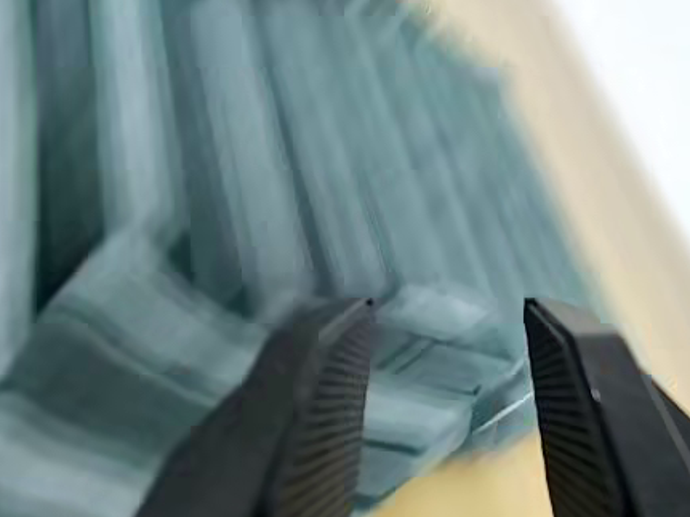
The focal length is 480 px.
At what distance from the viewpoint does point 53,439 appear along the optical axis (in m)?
0.119

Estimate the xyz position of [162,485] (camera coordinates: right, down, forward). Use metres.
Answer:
(-0.021, 0.026, 0.058)

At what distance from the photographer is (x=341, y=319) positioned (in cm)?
8.2

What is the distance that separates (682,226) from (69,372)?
2.324 ft

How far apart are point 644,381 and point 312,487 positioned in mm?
46

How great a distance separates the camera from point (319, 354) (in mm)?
70

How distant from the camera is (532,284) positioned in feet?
0.843

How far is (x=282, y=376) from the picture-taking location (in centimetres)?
6.7

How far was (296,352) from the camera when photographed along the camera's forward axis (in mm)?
71

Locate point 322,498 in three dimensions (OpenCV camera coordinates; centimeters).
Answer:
(-0.3, 3.2, 6.5)

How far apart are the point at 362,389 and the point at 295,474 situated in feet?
0.115

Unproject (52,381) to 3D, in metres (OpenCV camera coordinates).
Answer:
(-0.067, 0.029, 0.120)

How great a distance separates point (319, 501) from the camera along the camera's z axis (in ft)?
0.212

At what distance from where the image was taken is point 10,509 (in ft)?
0.370

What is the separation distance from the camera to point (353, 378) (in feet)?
0.271
